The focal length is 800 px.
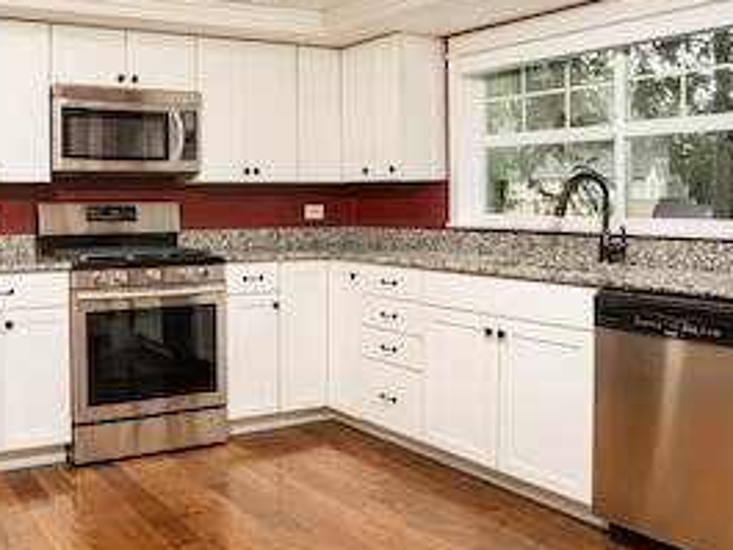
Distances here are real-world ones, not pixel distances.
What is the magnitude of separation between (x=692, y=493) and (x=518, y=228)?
1.70 m

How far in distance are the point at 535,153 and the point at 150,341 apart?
220 centimetres

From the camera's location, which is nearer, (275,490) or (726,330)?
(726,330)

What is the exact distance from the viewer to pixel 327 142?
15.8 feet

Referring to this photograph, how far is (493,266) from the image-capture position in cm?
365

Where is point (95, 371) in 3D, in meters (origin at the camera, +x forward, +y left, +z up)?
(3.75, 1.31, -0.47)

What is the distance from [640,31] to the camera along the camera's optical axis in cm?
369

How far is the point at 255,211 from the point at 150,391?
4.59ft

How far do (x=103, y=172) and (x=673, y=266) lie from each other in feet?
8.89

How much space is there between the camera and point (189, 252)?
4.11 metres

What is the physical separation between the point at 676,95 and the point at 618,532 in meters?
1.82

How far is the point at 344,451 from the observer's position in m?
4.13

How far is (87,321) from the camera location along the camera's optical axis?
12.2 ft

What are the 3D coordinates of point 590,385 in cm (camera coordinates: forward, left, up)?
(325, -81, -40)

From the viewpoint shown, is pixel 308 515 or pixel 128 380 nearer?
pixel 308 515

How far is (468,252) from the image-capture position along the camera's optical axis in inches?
176

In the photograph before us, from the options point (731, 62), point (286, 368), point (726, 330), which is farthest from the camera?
point (286, 368)

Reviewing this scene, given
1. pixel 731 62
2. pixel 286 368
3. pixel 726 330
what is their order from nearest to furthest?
pixel 726 330 → pixel 731 62 → pixel 286 368

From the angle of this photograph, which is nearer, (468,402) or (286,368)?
(468,402)

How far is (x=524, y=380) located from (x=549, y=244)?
906mm

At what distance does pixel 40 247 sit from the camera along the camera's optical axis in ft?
13.3

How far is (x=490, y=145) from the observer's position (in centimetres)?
455

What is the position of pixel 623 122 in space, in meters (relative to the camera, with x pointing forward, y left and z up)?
(3.89, -1.14, 0.71)
